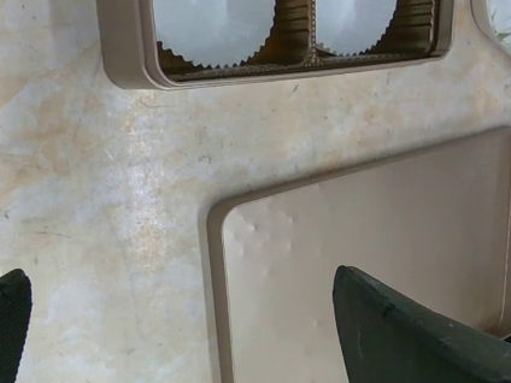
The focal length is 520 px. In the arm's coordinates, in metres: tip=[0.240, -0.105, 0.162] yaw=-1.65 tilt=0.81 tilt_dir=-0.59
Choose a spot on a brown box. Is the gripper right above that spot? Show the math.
Brown box: pixel (142, 65)
Where the gripper would land: (53, 204)
Gap right in the picture ≈ 0.031 m
Gap up in the picture ≈ 0.069 m
Picture right, in the arm's axes = (cos(yaw), sin(yaw)) = (cos(-1.65), sin(-1.65)) = (-0.079, -0.997)
Picture up, in the arm's axes = (-sin(yaw), cos(yaw)) = (0.997, -0.079)
Move = gap right × picture right + gap up × picture up = 0.031 × (-0.079, -0.997) + 0.069 × (0.997, -0.079) = (0.066, -0.036) m
New position = tip + move = (0.240, -0.105) + (0.066, -0.036) = (0.306, -0.141) m
Length of the move = √(0.066² + (-0.036)²) = 0.075 m
Lined up (within 0.02 m)? 0.075 ≥ 0.02, so no
